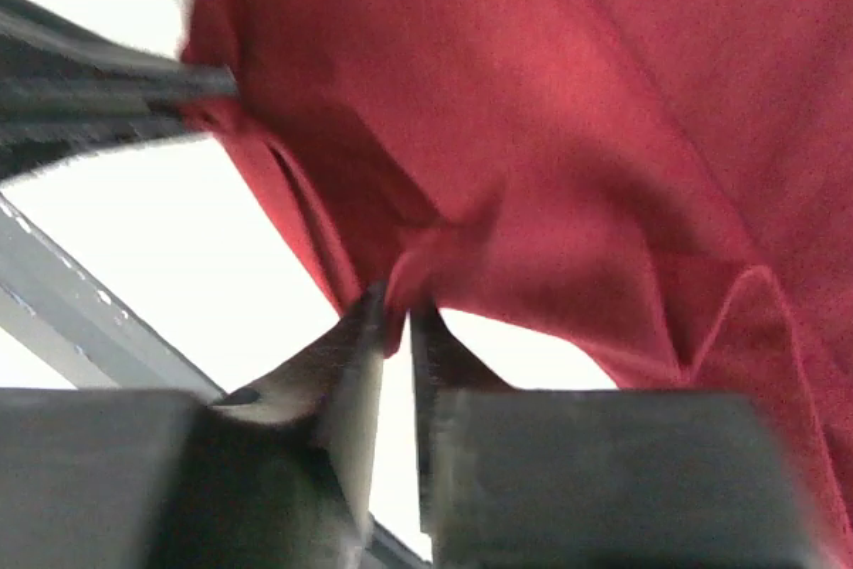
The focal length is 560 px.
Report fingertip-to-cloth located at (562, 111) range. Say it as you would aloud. six centimetres
